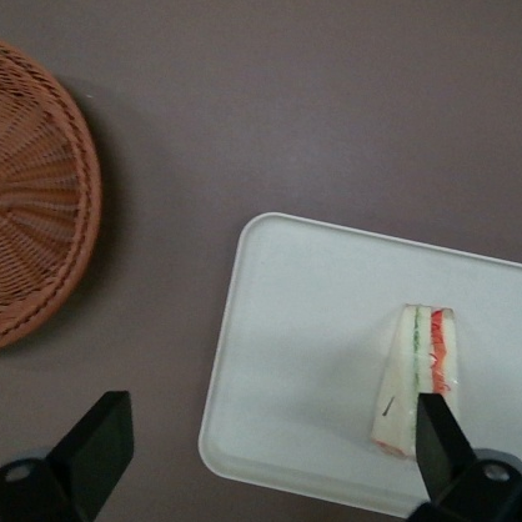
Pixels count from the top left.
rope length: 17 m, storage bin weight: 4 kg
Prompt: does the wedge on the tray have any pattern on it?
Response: yes, it has a green stripe and a red stripe running along its pale side.

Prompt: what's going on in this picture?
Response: a gripper's two black fingers are over a grayish brown surface, with a sandwich-like wedge on a pale tray and part of a round woven basket to the left.

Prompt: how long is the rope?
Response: the rope is 17 m long.

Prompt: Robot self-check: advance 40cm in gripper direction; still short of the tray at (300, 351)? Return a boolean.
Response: False

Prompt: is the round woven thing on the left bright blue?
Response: no, it's reddish brown

